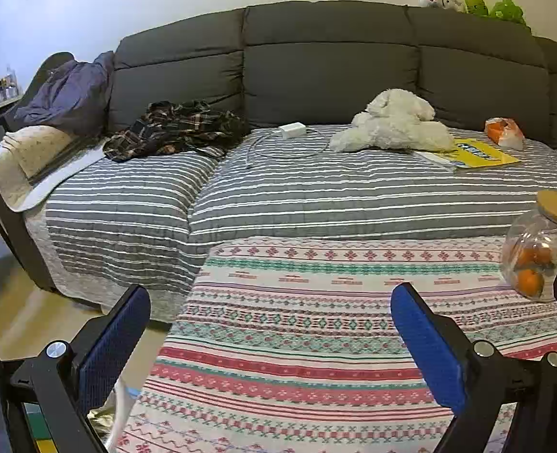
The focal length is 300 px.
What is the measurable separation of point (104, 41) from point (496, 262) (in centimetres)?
161.7

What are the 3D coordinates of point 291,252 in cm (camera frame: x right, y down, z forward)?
(2.0, 3.8, 43.4)

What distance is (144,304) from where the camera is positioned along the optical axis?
4.22 inches

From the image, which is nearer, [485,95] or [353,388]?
[353,388]

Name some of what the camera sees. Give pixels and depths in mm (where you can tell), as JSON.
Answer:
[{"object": "green-yellow sponge", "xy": [35, 425]}, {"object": "plush toy", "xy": [393, 121], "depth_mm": 584}, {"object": "grey sofa", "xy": [320, 53], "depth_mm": 816}, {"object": "white trash bin", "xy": [118, 415]}, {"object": "patterned tablecloth", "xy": [320, 353], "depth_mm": 300}]

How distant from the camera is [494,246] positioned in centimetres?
39.5

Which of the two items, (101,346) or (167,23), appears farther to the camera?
(167,23)

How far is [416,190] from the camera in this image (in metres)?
0.462

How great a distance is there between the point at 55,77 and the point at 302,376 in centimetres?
124.1

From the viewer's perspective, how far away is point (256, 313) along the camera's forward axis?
0.354 m

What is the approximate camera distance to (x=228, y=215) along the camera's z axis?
1.637ft

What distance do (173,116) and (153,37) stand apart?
1.503 ft

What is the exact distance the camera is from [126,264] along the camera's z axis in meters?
0.568

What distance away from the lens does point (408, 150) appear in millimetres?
619

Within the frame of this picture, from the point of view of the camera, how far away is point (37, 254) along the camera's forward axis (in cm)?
66.5

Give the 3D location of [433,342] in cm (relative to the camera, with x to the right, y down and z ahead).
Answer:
(5.1, 3.9, 8.3)

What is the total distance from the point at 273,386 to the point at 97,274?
1.853 feet

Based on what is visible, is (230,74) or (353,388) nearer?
(353,388)
